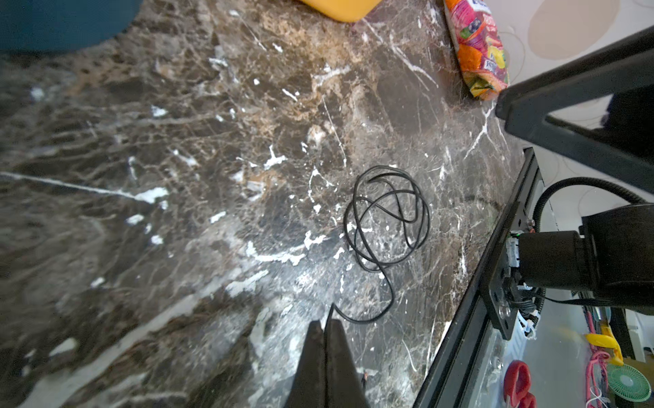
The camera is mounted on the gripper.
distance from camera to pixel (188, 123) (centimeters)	10.4
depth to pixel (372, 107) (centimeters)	18.4
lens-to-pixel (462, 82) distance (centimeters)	30.3
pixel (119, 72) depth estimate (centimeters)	9.2
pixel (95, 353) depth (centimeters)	7.7
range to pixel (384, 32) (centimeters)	21.0
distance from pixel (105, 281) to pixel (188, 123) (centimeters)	6.6
